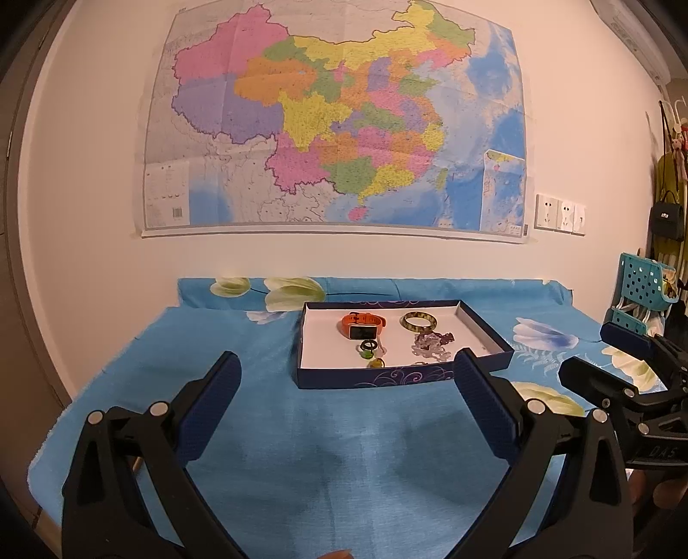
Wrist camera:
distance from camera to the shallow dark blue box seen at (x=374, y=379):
293 mm.
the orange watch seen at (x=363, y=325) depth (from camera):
391 mm.
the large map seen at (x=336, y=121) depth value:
444 mm.
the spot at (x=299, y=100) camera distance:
425 mm.
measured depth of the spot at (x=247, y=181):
470 mm.
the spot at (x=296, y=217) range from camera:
500 mm.
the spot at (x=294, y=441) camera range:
214 mm.
